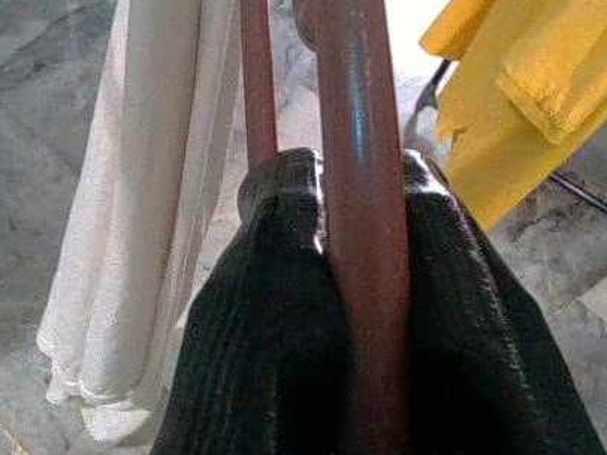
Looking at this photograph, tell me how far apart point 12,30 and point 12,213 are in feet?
1.332

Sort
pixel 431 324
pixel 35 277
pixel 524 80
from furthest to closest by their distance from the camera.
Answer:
pixel 35 277, pixel 524 80, pixel 431 324

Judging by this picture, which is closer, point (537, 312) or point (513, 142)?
point (537, 312)

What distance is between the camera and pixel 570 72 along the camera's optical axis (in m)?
0.577

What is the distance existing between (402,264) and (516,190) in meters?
0.674

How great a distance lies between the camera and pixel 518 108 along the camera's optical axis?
647 mm

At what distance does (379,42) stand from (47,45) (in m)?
1.153

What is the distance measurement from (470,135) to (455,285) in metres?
0.732

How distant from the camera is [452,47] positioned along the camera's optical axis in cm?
90.5

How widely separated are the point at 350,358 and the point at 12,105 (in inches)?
41.71

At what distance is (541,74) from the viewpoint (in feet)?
1.964

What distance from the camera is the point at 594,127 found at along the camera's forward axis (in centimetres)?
58.4

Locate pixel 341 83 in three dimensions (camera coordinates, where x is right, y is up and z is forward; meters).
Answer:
(0.004, 0.017, 0.069)

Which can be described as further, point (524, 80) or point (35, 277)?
point (35, 277)

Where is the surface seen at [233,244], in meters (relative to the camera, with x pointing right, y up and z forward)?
(-0.008, -0.002, 0.068)

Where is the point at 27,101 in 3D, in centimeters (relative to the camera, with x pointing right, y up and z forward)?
(-46.4, 21.3, 99.1)

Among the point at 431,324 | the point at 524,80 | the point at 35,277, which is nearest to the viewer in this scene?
the point at 431,324

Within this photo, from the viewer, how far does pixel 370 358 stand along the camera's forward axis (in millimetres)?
62

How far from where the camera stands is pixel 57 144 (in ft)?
3.146

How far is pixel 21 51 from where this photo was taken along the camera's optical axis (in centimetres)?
104.6

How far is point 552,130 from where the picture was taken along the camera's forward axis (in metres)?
0.605
